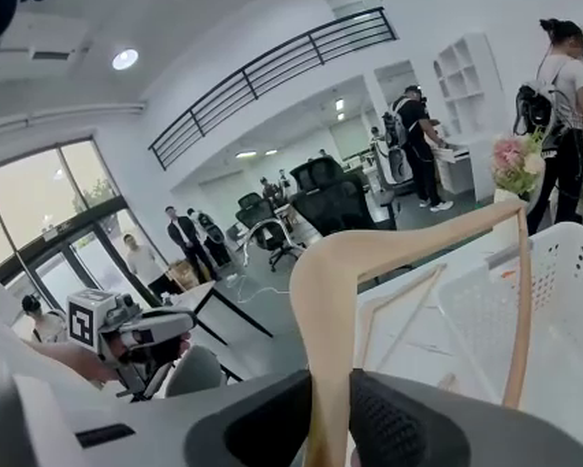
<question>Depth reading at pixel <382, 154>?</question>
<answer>Roughly 3.4 m.</answer>
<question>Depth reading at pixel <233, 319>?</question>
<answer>Roughly 2.5 m.</answer>
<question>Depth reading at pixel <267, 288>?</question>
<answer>Roughly 2.7 m.</answer>
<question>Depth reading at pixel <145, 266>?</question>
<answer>Roughly 3.5 m.</answer>
